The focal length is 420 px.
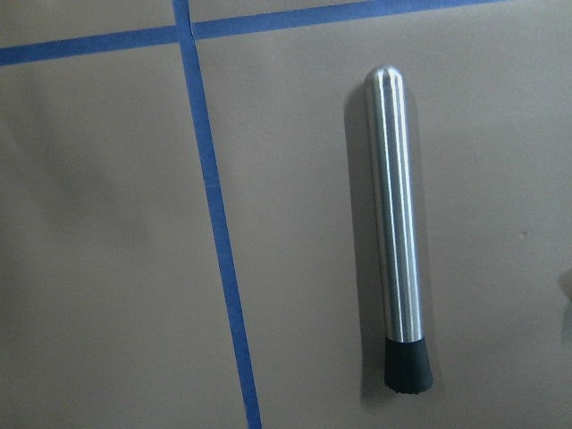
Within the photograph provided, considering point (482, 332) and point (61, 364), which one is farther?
point (482, 332)

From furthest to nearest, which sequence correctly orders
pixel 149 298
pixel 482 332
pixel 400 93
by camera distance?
pixel 482 332 → pixel 149 298 → pixel 400 93

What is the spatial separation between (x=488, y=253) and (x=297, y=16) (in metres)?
0.202

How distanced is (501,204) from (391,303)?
10.3 centimetres

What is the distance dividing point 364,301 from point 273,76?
0.160m

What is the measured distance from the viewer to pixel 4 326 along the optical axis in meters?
0.268

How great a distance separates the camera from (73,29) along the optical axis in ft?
0.797

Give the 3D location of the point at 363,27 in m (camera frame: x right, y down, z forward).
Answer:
(0.047, -0.117, 0.257)

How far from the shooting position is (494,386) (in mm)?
306

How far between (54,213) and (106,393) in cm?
12.6

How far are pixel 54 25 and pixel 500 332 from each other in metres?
0.354

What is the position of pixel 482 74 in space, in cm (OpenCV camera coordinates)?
(12.6, -9.2, 26.8)

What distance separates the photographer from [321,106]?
0.263 m

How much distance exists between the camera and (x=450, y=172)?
27.7 centimetres

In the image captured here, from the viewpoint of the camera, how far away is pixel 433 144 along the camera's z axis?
0.273 m

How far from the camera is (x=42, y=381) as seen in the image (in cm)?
27.6

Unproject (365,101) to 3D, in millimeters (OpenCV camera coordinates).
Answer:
(50, -73, 264)

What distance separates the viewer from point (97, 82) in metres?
0.249

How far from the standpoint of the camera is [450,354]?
11.77 inches

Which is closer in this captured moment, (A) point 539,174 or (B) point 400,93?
(B) point 400,93

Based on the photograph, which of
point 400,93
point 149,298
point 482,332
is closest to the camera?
point 400,93

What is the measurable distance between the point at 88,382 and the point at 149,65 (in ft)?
0.690

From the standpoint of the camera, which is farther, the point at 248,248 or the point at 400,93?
the point at 248,248
